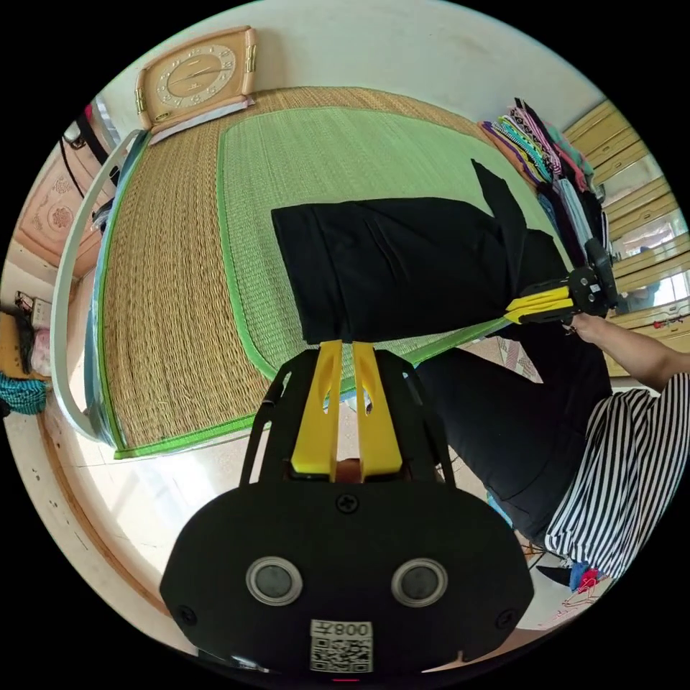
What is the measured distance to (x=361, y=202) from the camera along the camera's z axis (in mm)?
292

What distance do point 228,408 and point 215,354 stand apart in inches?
2.91

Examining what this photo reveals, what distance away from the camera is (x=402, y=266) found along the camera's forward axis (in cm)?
29.5

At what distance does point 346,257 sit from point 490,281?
298 millimetres

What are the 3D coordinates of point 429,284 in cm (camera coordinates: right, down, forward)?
(12.7, -10.8, 30.1)

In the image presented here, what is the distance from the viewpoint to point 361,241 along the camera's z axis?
0.919ft

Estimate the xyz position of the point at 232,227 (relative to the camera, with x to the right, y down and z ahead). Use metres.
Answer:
(-0.189, -0.198, 0.254)

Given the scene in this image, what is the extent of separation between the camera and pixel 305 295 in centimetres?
25.1

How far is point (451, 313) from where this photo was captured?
30.5 centimetres

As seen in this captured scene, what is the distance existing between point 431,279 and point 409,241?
0.07m

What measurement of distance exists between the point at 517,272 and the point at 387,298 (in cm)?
37.4

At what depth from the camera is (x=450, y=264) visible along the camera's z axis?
0.31 meters

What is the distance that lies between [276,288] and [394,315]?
17.0 centimetres

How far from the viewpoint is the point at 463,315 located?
0.31 meters

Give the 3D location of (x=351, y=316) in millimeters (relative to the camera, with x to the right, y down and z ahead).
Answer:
(2, -46, 264)

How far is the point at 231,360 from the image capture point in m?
0.24

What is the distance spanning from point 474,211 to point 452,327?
32.5cm

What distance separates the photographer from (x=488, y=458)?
0.786 ft
